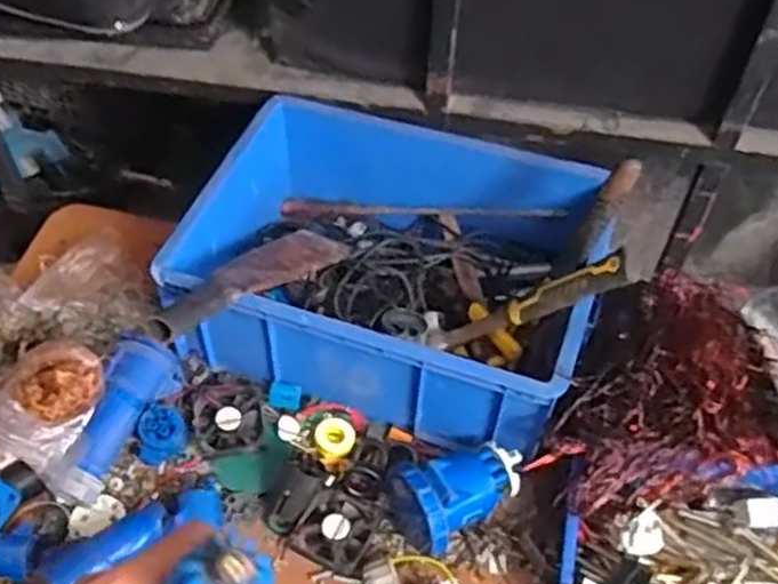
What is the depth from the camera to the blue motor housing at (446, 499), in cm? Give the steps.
Opposite edges: (408, 540), (518, 453)
Actual size across the view: about 15.5 cm
Size in pixels = sqrt((518 - 408)^2 + (540 - 453)^2) = 140 px
Focal length: about 820 px
Distance = focal length * actual size / size in pixels = 820 * 15.5 / 140 = 90.8 cm
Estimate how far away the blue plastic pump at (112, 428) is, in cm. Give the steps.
Opposite edges: (158, 341), (77, 504)
Actual size across the view: about 21.2 cm
Size in pixels = sqrt((158 - 77)^2 + (504 - 341)^2) = 182 px
Distance = focal length * actual size / size in pixels = 820 * 21.2 / 182 = 95.5 cm
